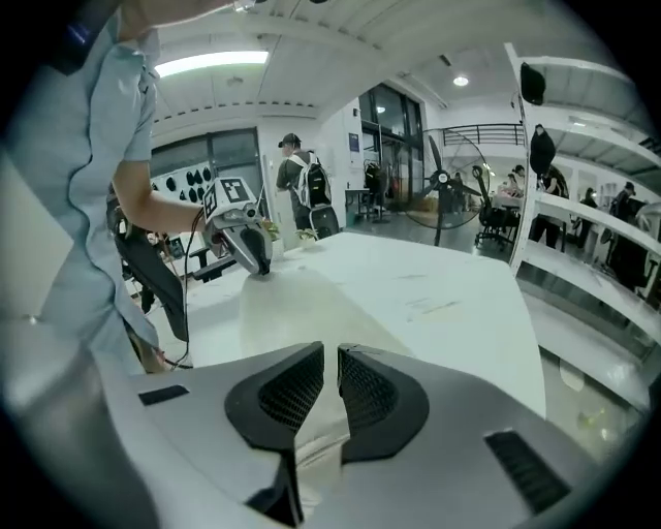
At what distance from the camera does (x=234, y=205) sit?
24.8 centimetres

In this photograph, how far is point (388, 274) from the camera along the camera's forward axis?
1.192 feet

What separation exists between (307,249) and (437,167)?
1.16 m

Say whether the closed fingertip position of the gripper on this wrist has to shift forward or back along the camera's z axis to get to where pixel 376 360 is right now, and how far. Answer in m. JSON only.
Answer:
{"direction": "back", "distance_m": 0.031}

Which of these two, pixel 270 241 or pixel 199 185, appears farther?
pixel 199 185

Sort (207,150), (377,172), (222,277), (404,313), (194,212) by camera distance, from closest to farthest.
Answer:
1. (404,313)
2. (194,212)
3. (222,277)
4. (207,150)
5. (377,172)

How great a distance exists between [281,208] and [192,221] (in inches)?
97.08

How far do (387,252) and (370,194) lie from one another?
3.73 meters

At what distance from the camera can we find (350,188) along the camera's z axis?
3.40 m

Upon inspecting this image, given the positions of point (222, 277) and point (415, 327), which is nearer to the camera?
point (415, 327)

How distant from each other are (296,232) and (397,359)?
1.743 feet

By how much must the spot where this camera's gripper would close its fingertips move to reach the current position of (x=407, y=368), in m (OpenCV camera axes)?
(0.043, -0.004, -0.043)

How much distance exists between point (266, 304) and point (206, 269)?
0.53m

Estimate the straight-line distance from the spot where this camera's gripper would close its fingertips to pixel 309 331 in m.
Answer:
0.13

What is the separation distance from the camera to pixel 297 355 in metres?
0.09

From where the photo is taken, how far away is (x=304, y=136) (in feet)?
8.34

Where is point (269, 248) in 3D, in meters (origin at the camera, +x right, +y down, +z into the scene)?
(-0.125, -0.038, 0.298)

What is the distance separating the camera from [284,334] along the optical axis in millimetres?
221

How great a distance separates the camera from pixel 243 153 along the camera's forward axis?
2.42 meters

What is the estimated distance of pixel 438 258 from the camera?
416 mm

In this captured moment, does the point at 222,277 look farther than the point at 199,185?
No

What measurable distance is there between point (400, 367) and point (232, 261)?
2.530 feet

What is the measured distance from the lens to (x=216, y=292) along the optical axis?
1.118 ft

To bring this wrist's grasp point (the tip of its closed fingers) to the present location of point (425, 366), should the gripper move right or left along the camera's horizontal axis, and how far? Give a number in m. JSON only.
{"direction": "right", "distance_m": 0.053}

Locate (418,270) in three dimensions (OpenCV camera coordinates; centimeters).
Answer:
(22.0, 0.7, 36.6)

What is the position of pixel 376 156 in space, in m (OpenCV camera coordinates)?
(1.275, -3.178, 3.827)

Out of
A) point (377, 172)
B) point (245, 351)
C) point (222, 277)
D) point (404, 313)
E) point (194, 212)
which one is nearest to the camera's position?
point (245, 351)
